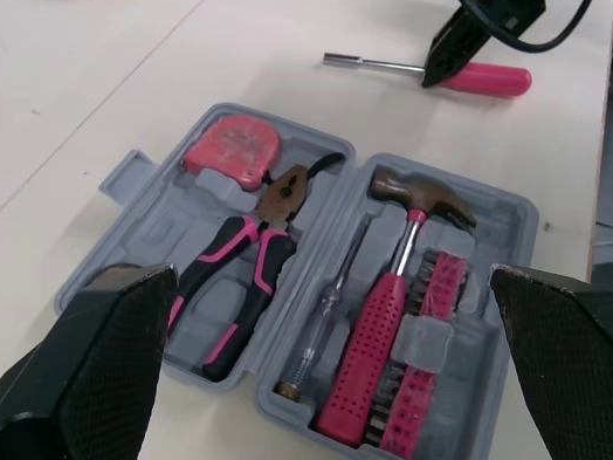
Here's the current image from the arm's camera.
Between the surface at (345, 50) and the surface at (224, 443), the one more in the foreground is the surface at (224, 443).
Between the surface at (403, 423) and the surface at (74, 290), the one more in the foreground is the surface at (403, 423).
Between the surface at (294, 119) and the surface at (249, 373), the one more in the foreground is the surface at (249, 373).
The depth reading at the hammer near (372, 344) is twenty-six centimetres.
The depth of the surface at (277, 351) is twenty-five centimetres.
